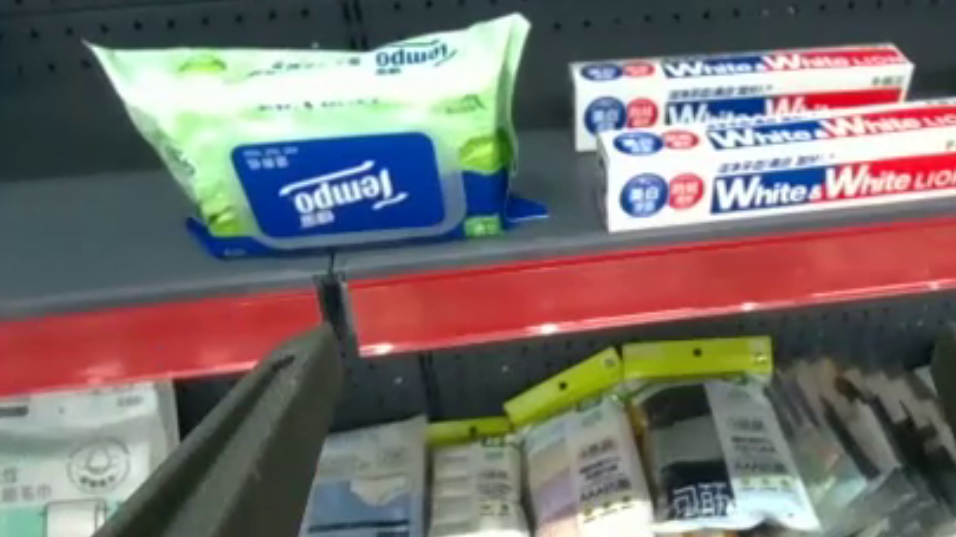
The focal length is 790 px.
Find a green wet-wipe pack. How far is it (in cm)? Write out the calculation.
Position in the image: (330, 150)
Edges: (160, 151), (512, 126)
Span in pixels = √((512 - 160)² + (151 - 126)²) = 353 px
True span ≈ 16.4 cm
Distance from the camera = focal length · true span / span in pixels = 790 · 16.4 / 353 = 36.7 cm
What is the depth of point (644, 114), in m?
0.474
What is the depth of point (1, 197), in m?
0.479
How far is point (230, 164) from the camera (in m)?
0.372
